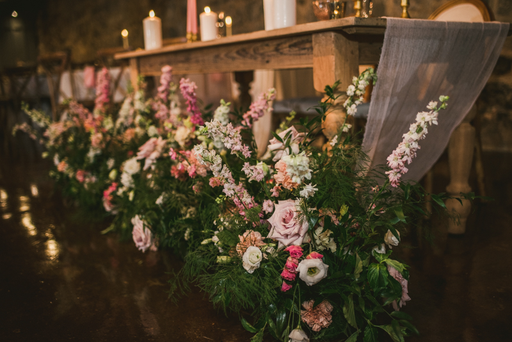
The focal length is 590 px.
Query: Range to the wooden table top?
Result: 1.85 metres
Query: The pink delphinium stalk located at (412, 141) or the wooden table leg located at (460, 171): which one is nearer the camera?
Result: The pink delphinium stalk
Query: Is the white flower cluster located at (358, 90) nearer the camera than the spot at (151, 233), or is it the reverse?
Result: The white flower cluster located at (358, 90)
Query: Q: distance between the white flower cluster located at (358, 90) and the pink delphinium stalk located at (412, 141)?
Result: 0.30 metres
